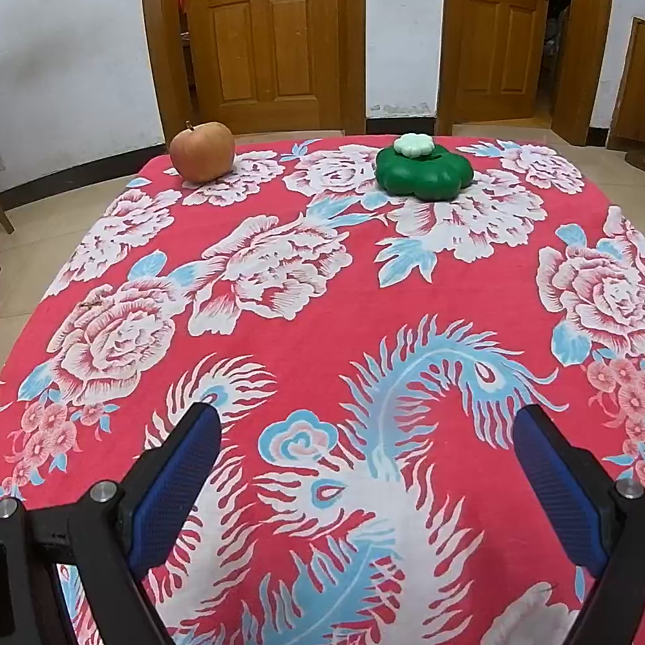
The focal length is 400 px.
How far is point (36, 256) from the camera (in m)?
1.24
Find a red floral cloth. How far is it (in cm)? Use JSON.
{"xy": [311, 324], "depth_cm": 24.0}
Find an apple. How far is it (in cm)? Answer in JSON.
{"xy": [201, 150], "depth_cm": 35.5}
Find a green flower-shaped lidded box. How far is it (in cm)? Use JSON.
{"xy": [424, 170], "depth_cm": 34.3}
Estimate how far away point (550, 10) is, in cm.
195.7
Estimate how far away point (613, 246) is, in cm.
31.0
